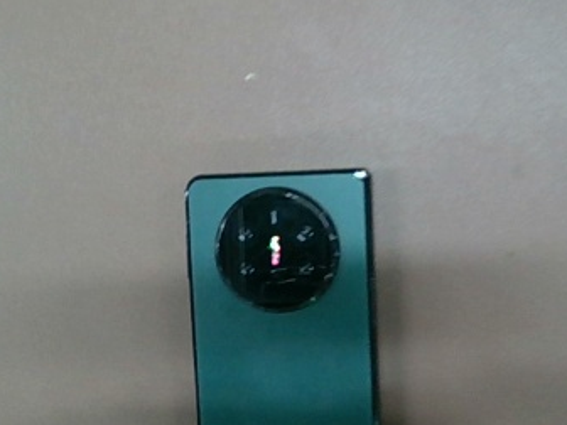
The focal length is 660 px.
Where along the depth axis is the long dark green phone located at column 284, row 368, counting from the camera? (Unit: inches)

9.8 in

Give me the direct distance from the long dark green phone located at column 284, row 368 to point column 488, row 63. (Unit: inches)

5.5 in

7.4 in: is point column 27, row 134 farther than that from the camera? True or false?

true

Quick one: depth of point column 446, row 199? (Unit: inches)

9.8 in

